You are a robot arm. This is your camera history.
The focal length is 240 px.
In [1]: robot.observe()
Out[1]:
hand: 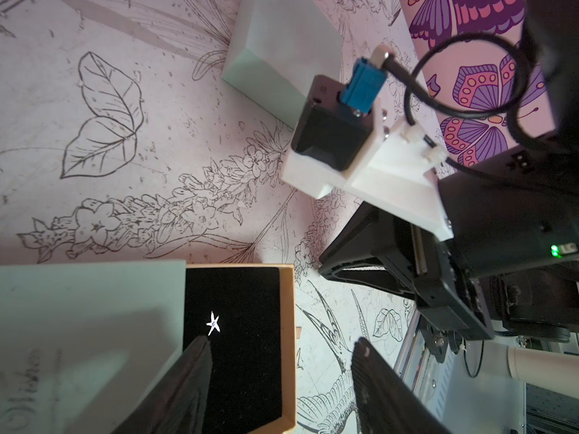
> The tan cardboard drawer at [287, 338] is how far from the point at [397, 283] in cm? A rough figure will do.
Measured in 3D, the distance from the point at [397, 283] to the tan cardboard drawer at [287, 338] is 9 cm.
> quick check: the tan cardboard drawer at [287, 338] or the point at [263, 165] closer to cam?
Between the tan cardboard drawer at [287, 338] and the point at [263, 165], the lens is nearest to the tan cardboard drawer at [287, 338].
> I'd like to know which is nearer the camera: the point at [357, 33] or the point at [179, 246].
Of the point at [179, 246] and the point at [357, 33], the one nearer the lens is the point at [179, 246].
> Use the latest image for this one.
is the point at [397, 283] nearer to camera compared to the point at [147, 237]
no
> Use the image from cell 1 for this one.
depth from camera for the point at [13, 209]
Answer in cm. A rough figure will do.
Looking through the camera, the point at [13, 209] is about 10 cm away.
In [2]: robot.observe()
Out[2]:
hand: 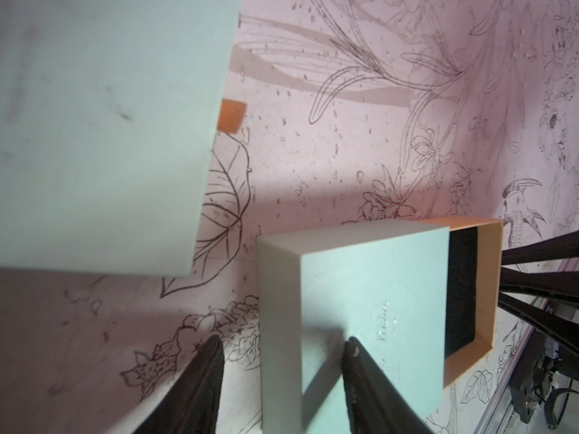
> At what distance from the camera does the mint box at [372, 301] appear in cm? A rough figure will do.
The z-distance from the camera to the mint box at [372, 301] is 10 cm.
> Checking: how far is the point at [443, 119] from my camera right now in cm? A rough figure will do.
Looking through the camera, the point at [443, 119] is about 18 cm away.
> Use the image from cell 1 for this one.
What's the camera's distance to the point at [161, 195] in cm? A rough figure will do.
Along the camera's viewing axis, the point at [161, 195] is 14 cm out.
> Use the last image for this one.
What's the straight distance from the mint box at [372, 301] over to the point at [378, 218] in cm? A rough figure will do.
Measured point to point, the mint box at [372, 301] and the point at [378, 218] are 6 cm apart.
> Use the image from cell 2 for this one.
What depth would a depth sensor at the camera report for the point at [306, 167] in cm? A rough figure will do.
Measured from the camera, the point at [306, 167] is 12 cm away.
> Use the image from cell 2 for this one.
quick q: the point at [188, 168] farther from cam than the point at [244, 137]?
no
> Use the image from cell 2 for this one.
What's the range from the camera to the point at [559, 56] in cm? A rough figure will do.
The point at [559, 56] is at a depth of 29 cm.
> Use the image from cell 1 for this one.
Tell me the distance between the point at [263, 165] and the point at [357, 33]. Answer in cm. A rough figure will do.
Going straight from the point at [263, 165] to the point at [357, 33] covers 27 cm.
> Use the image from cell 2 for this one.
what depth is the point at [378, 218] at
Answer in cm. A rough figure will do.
The camera depth at the point at [378, 218] is 15 cm.
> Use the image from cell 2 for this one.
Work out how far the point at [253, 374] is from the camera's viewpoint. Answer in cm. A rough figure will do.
Along the camera's viewing axis, the point at [253, 374] is 12 cm out.
